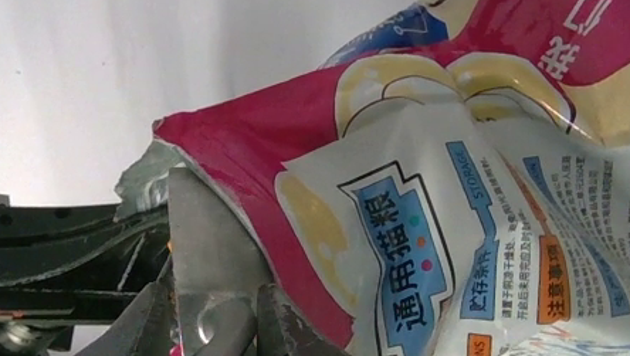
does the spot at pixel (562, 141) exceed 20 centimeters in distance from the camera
Yes

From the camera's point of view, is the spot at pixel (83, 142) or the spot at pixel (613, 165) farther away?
spot at pixel (83, 142)

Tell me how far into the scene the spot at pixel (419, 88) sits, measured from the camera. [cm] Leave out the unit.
22.9

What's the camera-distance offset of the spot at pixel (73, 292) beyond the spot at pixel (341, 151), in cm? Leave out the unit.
12.3

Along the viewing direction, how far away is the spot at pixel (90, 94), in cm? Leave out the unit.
69.3

